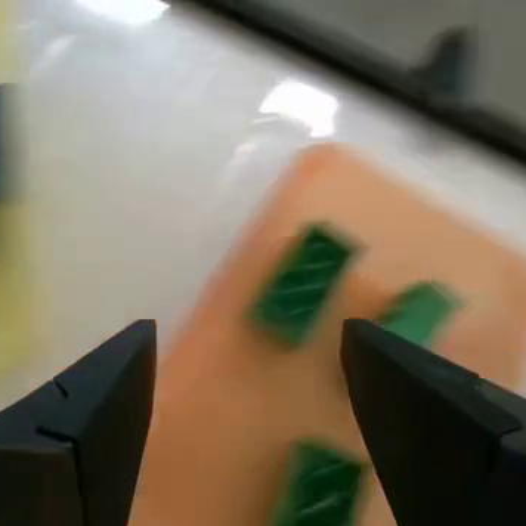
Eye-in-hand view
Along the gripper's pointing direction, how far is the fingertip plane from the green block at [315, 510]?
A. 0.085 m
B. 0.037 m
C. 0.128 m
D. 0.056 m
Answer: D
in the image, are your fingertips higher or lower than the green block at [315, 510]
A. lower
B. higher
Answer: B
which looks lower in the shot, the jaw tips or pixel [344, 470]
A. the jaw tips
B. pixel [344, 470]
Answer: B
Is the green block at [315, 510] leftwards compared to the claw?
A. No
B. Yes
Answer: A
